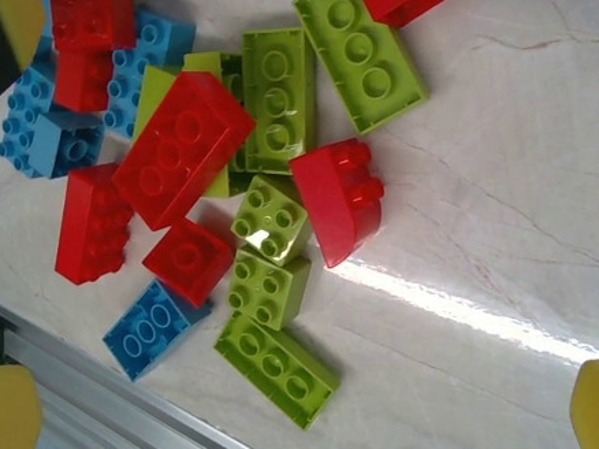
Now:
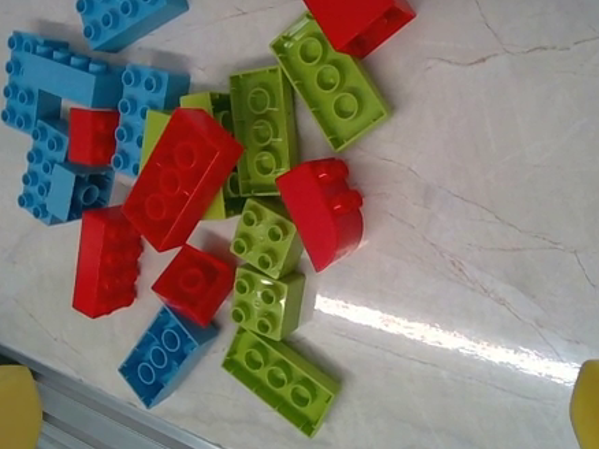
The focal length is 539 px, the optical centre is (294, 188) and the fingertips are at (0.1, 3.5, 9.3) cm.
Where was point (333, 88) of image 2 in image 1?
[363, 60]
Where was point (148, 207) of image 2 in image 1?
[143, 180]
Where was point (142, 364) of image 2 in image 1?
[128, 336]
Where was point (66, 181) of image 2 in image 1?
[51, 135]
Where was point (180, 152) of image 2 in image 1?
[182, 122]
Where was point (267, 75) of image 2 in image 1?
[287, 37]
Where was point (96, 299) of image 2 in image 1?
[81, 265]
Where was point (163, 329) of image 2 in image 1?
[153, 303]
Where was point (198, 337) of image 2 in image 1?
[191, 316]
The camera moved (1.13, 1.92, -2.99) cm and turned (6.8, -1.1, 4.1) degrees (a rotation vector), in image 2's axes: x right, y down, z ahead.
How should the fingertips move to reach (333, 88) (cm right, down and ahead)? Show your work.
Match in image 1: (363, 60)
Lens distortion: small
With the camera's turn undone = (363, 60) rotated by (-6.8, 1.1, -4.1) degrees = (365, 121)
Parallax in y = 121 − 88 = 33 px
Pixels from centre = 121 − 188 = -67 px
Depth = (focal length × move down − pixels from centre × move ahead) ÷ parallax = (539 × 1.92 − (-67) × (-2.99)) ÷ 33 = (1034.88 − 200.33) ÷ 33 = 834.55 ÷ 33 = 25.3 cm
Right of the camera = (x − centre x) × depth ÷ focal length = (333 − 294) × 25.3 ÷ 539 = 1.8 cm
Down from the camera = (y − centre y) × depth ÷ focal length = (88 − 188) × 25.3 ÷ 539 = -4.7 cm
From the fingertips = (right, down, depth) − fingertips = (1.8, -4.7, 25.3) − (0.1, 3.5, 9.3) = (1.7, -8.2, 16.0) cm
Between the fingers? no
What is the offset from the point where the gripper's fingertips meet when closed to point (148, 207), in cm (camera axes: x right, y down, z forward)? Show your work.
Match in image 1: (143, 180)
Lens distortion: small
With the camera's turn undone = (143, 180) rotated by (-6.8, 1.1, -4.1) degrees = (155, 254)
Parallax in y = 254 − 207 = 47 px
Pixels from centre = 254 − 188 = 66 px
Depth = (focal length × move down − pixels from centre × move ahead) ÷ parallax = (539 × 1.92 − 66 × (-2.99)) ÷ 47 = (1034.88 − (-197.34)) ÷ 47 = 1232.22 ÷ 47 = 26.2 cm
Right of the camera = (x − centre x) × depth ÷ focal length = (148 − 294) × 26.2 ÷ 539 = -7.1 cm
Down from the camera = (y − centre y) × depth ÷ focal length = (207 − 188) × 26.2 ÷ 539 = 0.9 cm
From the fingertips = (right, down, depth) − fingertips = (-7.1, 0.9, 26.2) − (0.1, 3.5, 9.3) = (-7.2, -2.6, 16.9) cm
Between the fingers? no
